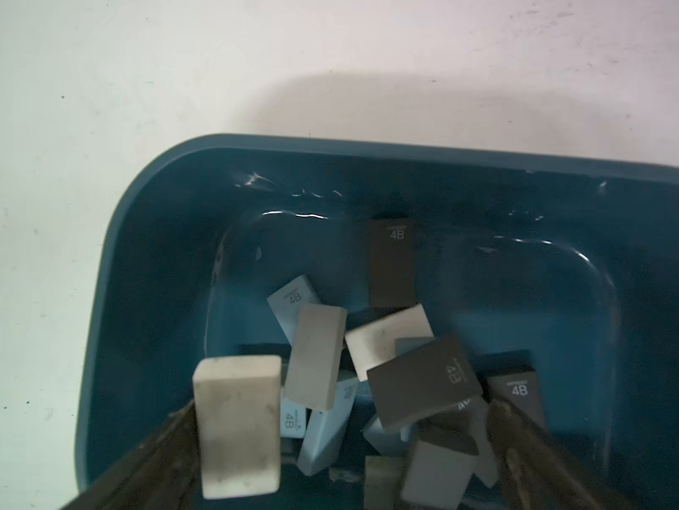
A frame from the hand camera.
camera-to-smudged white eraser at (238, 426) distance: 3.4 inches.
camera-to-surface at (316, 222) distance: 6.5 inches.
camera-to-surface at (500, 249) distance: 5.9 inches.
camera-to-surface at (502, 436) distance: 3.4 inches.
camera-to-storage box at (156, 185) distance: 4.8 inches.
